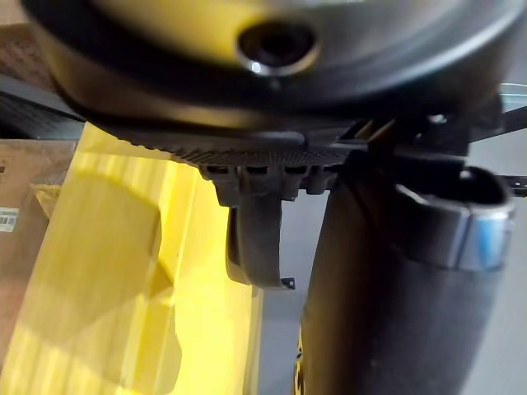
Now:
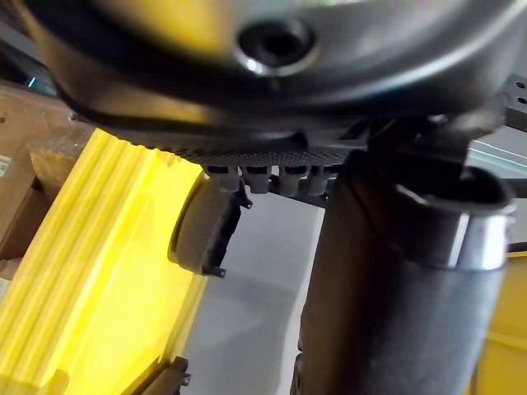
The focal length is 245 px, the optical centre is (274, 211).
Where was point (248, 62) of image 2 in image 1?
moved
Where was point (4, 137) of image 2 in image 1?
[7, 187]
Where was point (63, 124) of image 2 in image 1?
[66, 156]
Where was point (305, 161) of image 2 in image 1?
on the gripper
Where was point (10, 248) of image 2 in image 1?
hidden
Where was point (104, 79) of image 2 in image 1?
on the gripper
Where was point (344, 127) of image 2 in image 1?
on the gripper
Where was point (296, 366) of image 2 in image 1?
on the gripper
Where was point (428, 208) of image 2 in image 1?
on the gripper
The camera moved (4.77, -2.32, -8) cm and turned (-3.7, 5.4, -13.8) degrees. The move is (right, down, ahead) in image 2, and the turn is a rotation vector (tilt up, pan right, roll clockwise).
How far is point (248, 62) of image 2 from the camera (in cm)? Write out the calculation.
Match in image 1: it moved, so can't triangulate
Depth ≈ 4.5 cm
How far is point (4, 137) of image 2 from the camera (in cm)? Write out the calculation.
Match in image 1: (7, 187)
Lens distortion: too large to triangulate
Depth ≈ 34.0 cm
